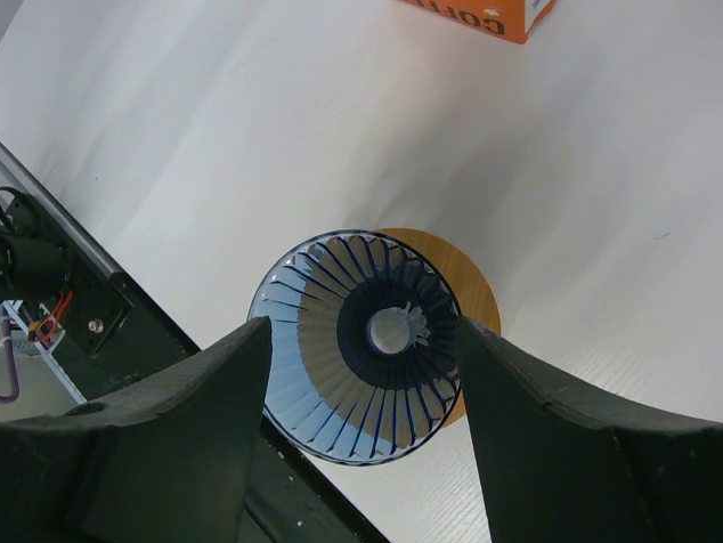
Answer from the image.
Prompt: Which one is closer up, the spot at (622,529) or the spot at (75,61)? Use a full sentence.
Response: Between the spot at (622,529) and the spot at (75,61), the lens is nearest to the spot at (622,529).

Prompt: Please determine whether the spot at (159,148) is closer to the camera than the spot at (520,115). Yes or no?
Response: No

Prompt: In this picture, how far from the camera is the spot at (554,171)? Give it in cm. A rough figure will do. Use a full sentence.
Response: The camera is separated from the spot at (554,171) by 33cm.

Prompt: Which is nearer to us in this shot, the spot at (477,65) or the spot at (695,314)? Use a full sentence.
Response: In this photo, of the spot at (477,65) and the spot at (695,314), the one closer to the camera is the spot at (695,314).

